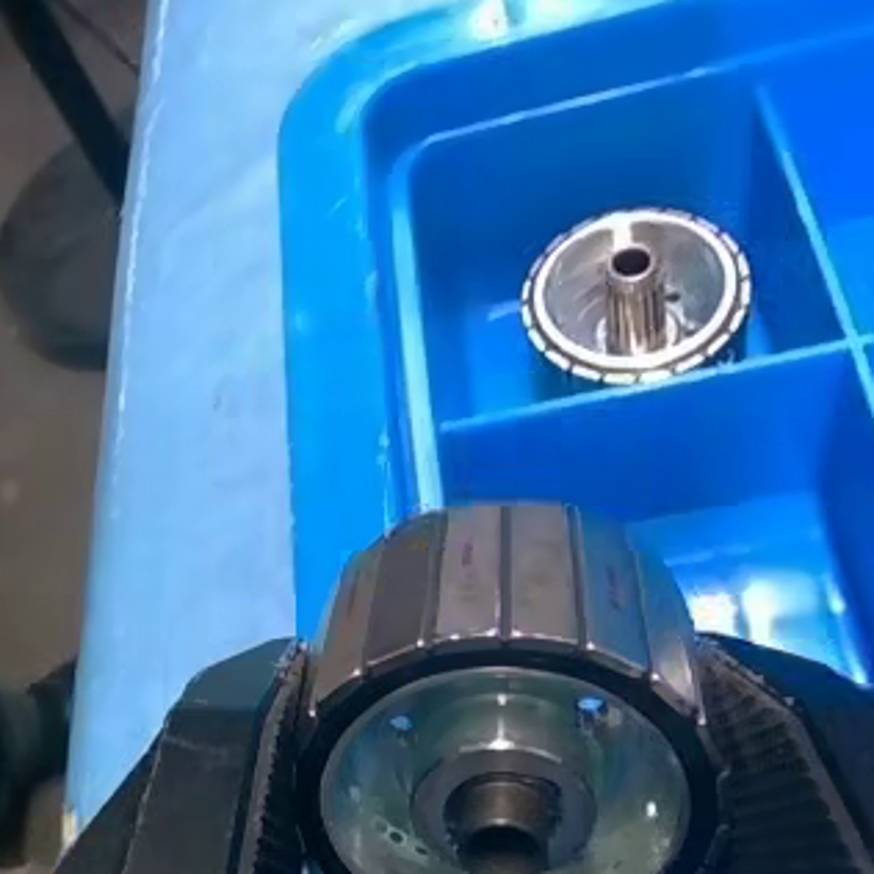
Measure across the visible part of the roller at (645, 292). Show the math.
Real size: about 3.3 cm
Opposite edges: (525, 327), (746, 264)
Size in the image = sqrt((746 - 525)^2 + (327 - 264)^2) = 230 px
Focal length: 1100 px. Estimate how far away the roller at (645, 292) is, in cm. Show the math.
Depth = focal length * real size / size in the image = 1100 * 3.3 / 230 = 15.8 cm
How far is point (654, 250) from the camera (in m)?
0.16
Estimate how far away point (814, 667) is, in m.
0.09
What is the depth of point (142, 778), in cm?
7.5
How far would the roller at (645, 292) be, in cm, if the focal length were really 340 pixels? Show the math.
Depth = focal length * real size / size in the image = 340 * 3.3 / 230 = 4.9 cm
